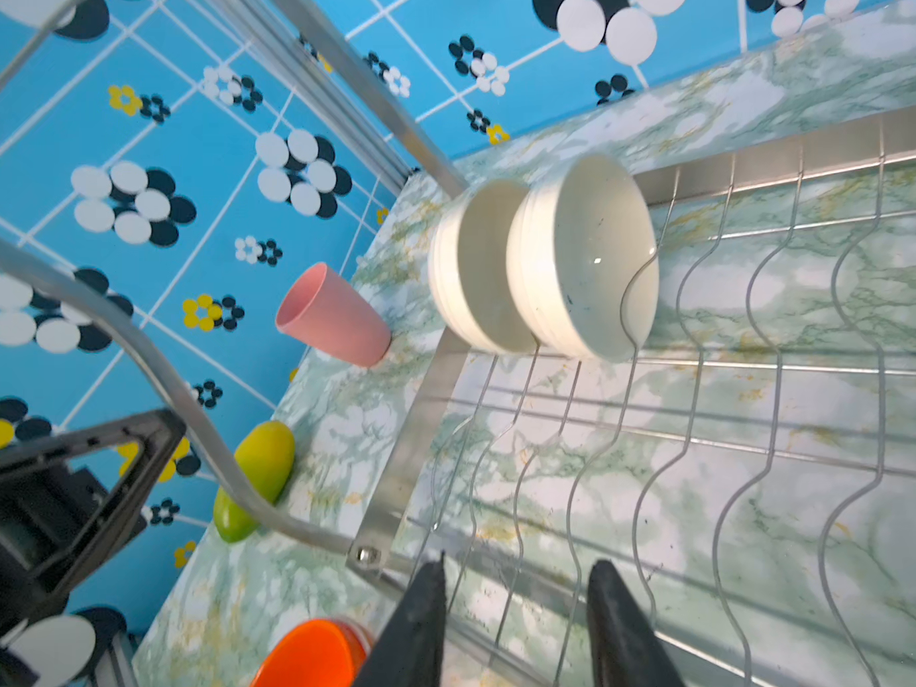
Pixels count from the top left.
Question: I need the width of the pink cup located at (326,314). Answer in a sentence.
Answer: I'd estimate 7.0 centimetres.

Question: Which is the more faraway one, the yellow-green fruit located at (264,455) or the cream-white bowl located at (591,187)? Answer in a sentence.
Answer: The yellow-green fruit is further.

Question: Tell me how long the pink cup located at (326,314) is, end to end. Tell me briefly.
Answer: 12.6 centimetres, roughly.

